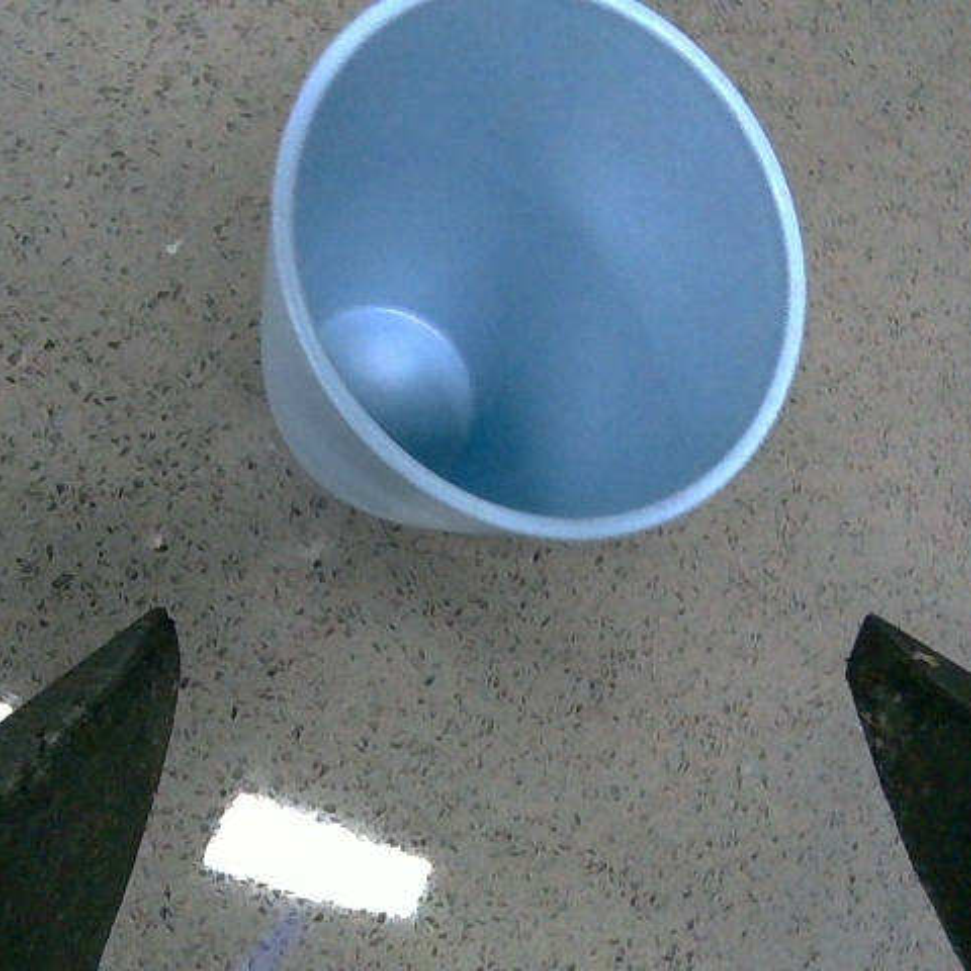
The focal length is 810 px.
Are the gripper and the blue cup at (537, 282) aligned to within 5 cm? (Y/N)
Y

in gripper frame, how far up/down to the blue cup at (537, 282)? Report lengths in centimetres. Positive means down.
-2.3

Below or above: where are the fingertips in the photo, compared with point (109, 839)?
above

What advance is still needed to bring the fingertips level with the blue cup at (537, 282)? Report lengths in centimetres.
9.7

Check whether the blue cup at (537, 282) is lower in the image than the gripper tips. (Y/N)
N

